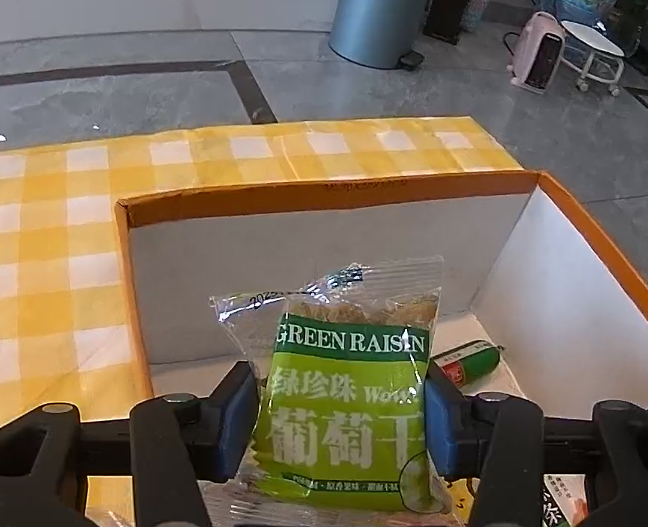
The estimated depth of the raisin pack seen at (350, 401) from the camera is 5 inches.
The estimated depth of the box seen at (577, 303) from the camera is 10 inches.
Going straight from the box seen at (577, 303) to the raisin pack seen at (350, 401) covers 7 inches.
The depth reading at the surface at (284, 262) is 9 inches.
